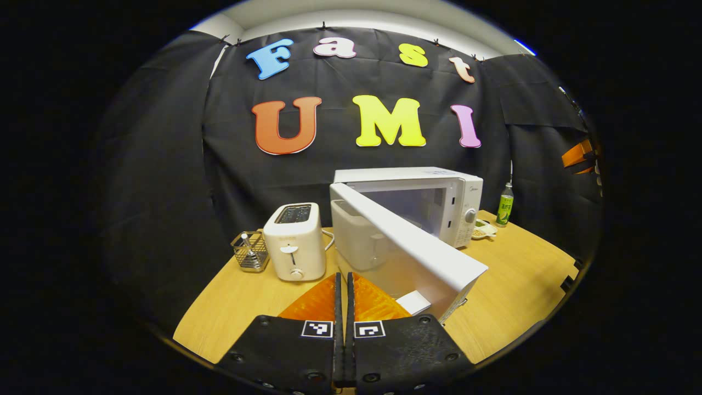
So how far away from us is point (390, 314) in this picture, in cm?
7.7 centimetres
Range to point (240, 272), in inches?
14.3 inches
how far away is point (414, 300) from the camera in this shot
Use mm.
103 millimetres
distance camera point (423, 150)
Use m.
0.725 metres
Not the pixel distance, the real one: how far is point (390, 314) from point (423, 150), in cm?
79.7 centimetres
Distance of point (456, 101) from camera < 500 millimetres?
no
